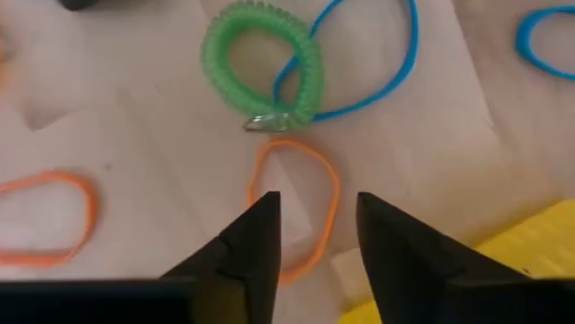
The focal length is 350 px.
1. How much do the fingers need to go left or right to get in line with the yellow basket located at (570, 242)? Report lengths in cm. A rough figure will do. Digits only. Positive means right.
10
